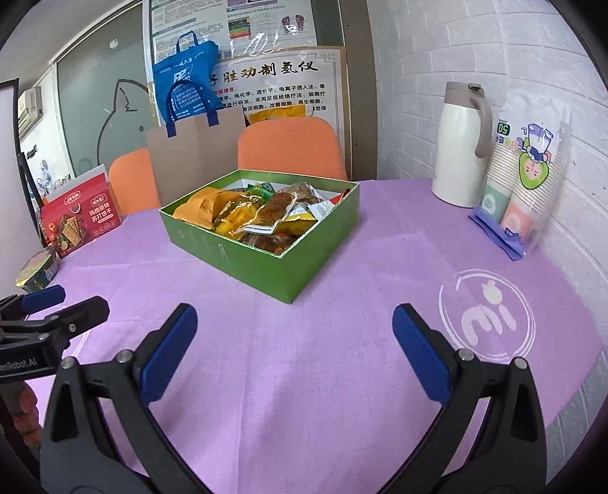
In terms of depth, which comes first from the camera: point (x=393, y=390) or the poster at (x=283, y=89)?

point (x=393, y=390)

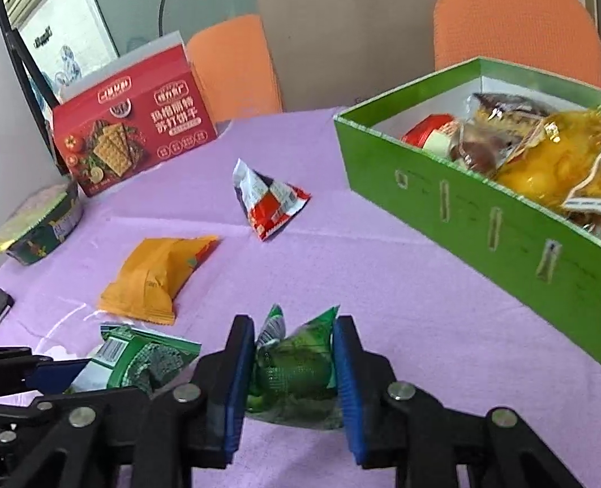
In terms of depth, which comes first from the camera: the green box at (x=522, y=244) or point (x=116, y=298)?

green box at (x=522, y=244)

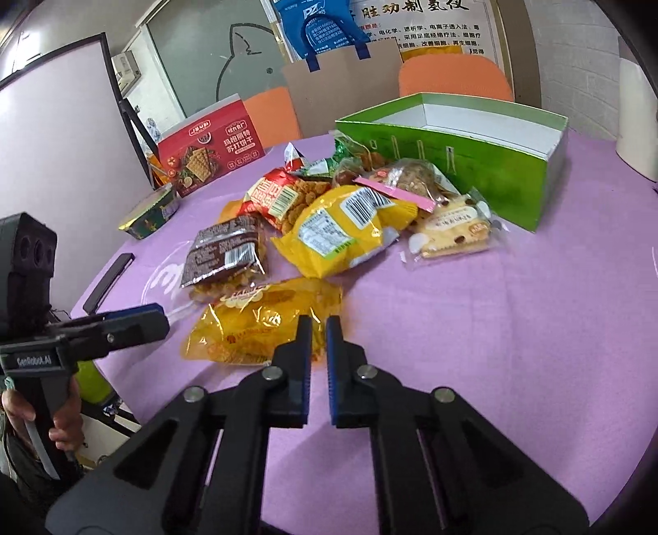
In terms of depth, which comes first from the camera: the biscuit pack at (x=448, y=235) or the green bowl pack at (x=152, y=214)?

biscuit pack

